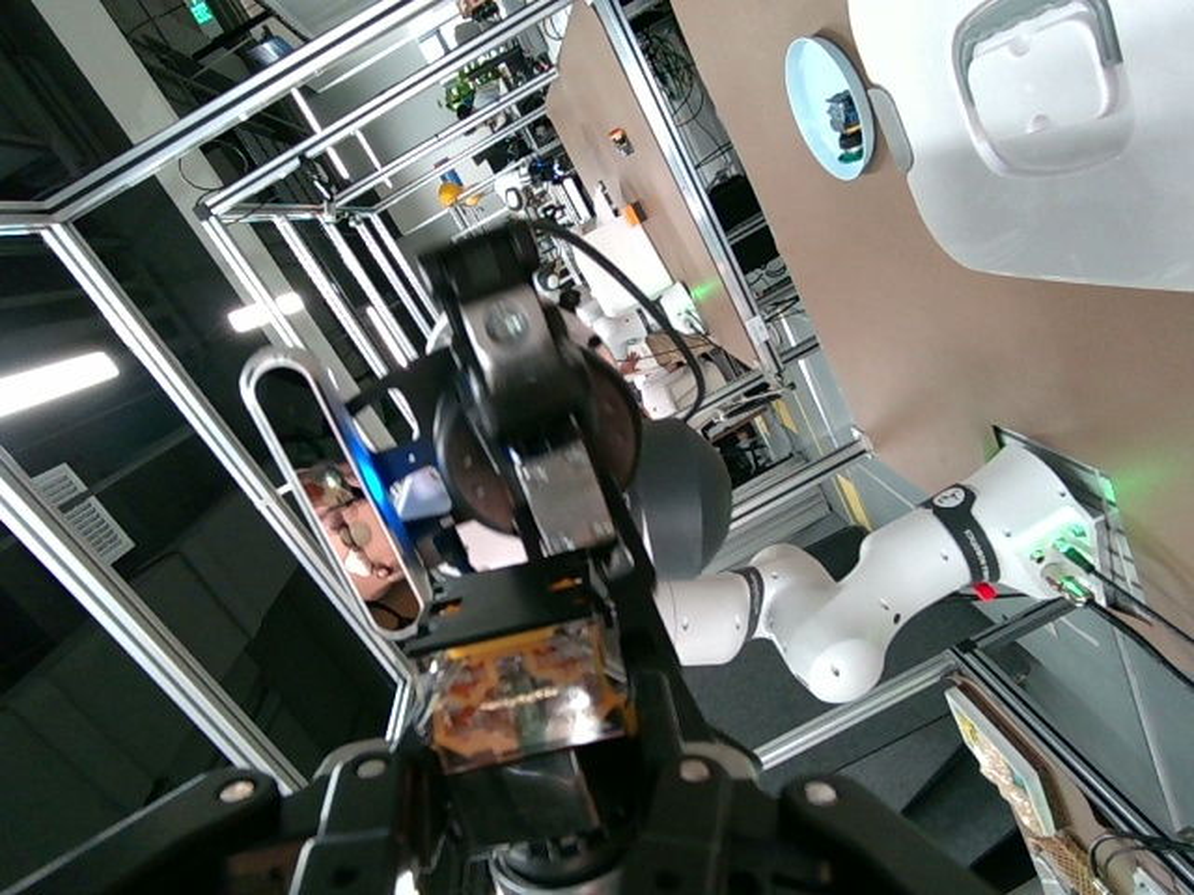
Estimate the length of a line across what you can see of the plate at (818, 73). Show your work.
True size ≈ 17.7 cm
Edge pixels: (803, 37), (858, 174)
Apparent size = √((858 - 803)² + (174 - 37)²) = 148 px
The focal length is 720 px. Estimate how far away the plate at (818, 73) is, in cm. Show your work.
Distance from the camera = focal length × true size / apparent size = 720 × 17.7 / 148 = 86.1 cm
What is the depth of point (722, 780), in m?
0.11
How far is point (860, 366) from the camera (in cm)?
135.5
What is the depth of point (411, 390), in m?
0.22
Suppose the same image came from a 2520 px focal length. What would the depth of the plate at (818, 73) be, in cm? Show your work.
Distance from the camera = focal length × true size / apparent size = 2520 × 17.7 / 148 = 301.4 cm
